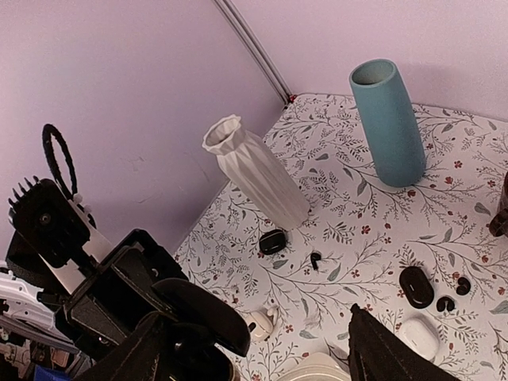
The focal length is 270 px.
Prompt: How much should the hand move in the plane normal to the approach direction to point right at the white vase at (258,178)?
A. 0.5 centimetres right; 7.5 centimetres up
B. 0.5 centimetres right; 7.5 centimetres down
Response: B

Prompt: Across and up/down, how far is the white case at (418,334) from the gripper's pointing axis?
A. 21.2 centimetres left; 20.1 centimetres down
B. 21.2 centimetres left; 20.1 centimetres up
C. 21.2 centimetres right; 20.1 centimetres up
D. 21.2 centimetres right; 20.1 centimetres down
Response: D

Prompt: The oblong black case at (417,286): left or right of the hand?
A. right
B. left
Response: A

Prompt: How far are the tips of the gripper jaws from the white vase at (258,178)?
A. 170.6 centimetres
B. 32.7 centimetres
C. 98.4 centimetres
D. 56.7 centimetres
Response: B

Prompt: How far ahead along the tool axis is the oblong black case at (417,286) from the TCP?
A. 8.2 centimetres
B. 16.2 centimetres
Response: B

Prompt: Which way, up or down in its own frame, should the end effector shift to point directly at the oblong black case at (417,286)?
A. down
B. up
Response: A

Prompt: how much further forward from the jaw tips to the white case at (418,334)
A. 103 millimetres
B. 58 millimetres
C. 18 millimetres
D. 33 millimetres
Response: A

